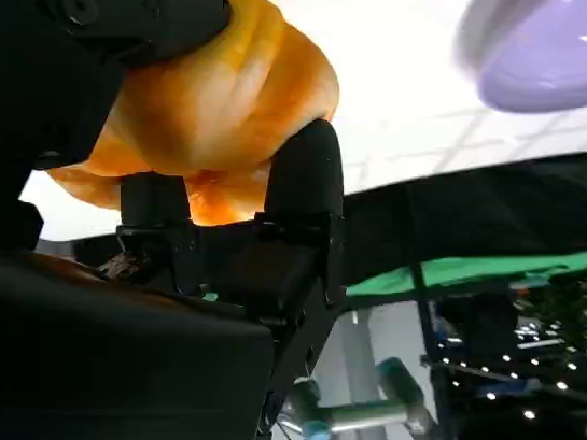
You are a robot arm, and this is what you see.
**Question:** Locate the plate and estimate the distance from the camera (mm).
**Answer:** (555, 37), 251 mm

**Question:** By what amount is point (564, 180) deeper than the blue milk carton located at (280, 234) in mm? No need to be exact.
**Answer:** Not in view.

